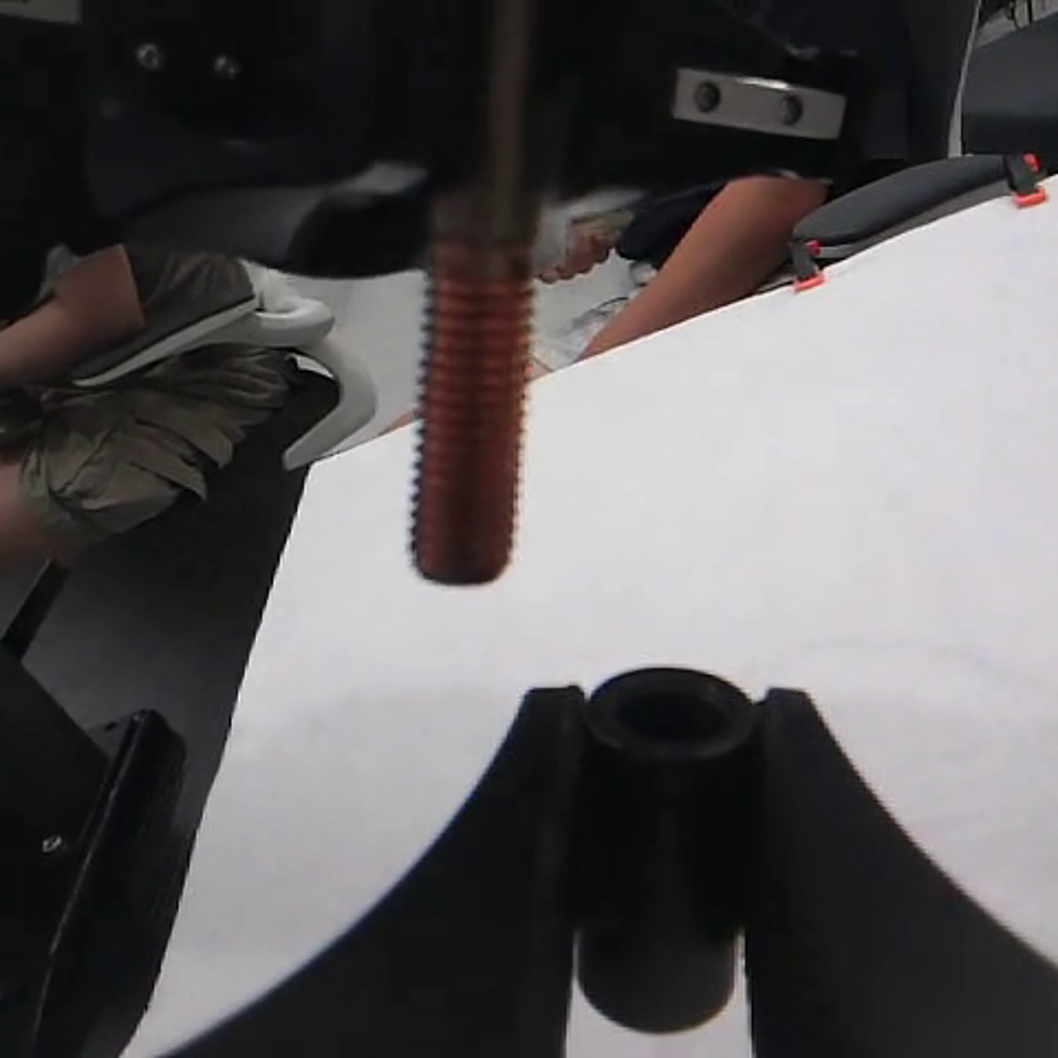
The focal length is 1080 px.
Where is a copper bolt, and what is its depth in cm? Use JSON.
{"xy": [483, 287], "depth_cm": 8.6}
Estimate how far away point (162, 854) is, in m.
0.424
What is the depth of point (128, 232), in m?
0.126
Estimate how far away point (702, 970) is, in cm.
11.7
